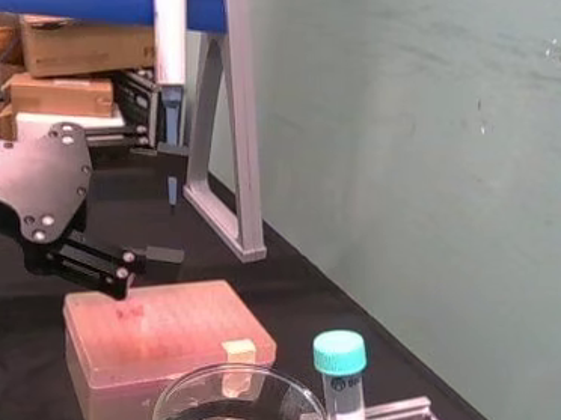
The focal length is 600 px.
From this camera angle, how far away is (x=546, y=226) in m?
0.783

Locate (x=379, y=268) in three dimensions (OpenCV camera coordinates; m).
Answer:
(0.169, 0.104, 1.061)

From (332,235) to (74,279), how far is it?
921 millimetres

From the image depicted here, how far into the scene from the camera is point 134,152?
319 millimetres

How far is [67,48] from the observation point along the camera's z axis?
168.4 cm

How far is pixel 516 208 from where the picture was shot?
820 millimetres

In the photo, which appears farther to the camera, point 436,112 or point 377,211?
point 377,211

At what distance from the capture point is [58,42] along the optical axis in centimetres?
167.4

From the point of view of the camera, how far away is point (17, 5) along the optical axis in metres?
0.426

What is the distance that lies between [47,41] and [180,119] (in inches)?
54.63

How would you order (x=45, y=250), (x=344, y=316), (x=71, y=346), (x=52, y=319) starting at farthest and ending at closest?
1. (x=344, y=316)
2. (x=52, y=319)
3. (x=71, y=346)
4. (x=45, y=250)

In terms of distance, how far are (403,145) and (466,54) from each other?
0.172 m

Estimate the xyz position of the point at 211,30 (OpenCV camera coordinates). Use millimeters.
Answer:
(-59, -152, 512)

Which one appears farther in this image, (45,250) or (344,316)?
(344,316)

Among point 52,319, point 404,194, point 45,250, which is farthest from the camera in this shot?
point 404,194

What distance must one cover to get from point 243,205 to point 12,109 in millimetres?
1407

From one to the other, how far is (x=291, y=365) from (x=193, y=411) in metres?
0.288

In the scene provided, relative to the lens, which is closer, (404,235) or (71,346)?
(71,346)

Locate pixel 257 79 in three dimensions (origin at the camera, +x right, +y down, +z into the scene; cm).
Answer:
(-5.7, -29.4, 137.0)

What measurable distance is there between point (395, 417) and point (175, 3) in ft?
1.110

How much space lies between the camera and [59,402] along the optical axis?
1.133 feet

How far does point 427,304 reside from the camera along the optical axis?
96.6 centimetres

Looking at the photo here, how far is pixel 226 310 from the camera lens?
38.6cm
